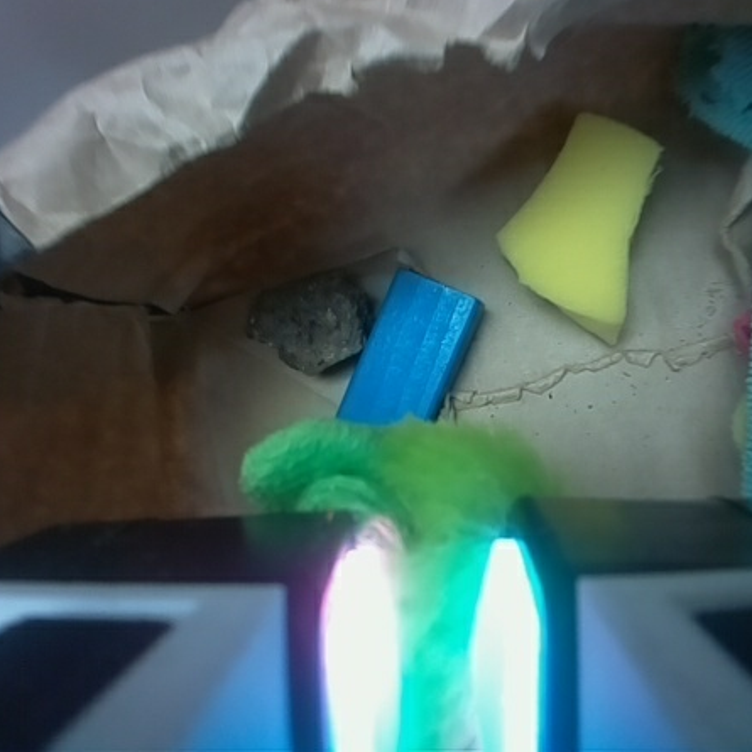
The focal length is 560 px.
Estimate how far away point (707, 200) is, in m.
0.167
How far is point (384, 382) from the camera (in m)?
0.174
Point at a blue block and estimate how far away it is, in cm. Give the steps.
Position in the image: (426, 325)
Opposite edges: (368, 341), (454, 378)
Apparent size = sqrt((454 - 368)^2 + (378 - 341)^2) = 94 px
True size: about 2.9 cm
Depth = focal length * true size / apparent size = 560 * 2.9 / 94 = 17.3 cm
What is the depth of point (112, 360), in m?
0.168
